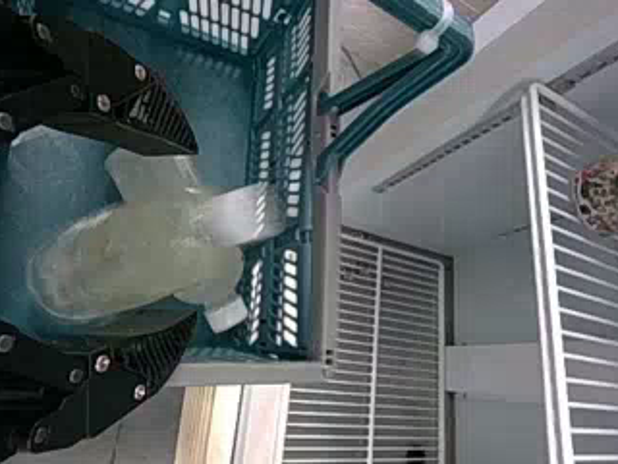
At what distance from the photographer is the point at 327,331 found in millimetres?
212

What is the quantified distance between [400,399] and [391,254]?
28.1cm

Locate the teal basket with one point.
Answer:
(306,124)

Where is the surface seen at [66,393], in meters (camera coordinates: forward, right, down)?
(0.115, -0.064, 0.043)

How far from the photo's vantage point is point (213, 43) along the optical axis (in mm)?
337

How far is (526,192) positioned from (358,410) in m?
0.468

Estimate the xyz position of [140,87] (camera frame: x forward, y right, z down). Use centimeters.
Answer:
(14.3, -5.6, -4.8)

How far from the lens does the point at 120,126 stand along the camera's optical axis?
13.8 cm

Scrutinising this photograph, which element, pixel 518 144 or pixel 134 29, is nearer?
pixel 134 29

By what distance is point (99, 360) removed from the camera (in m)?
0.123

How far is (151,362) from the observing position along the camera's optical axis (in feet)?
0.483

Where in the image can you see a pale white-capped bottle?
(122,254)

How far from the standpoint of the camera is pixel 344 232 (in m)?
0.816

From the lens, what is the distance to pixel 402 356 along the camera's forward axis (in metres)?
0.812

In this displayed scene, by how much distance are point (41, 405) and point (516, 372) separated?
73.5 cm

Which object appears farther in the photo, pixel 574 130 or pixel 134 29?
pixel 574 130

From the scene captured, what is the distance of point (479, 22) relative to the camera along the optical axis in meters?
0.363

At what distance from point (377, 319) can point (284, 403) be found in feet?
0.778

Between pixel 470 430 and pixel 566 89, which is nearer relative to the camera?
pixel 566 89
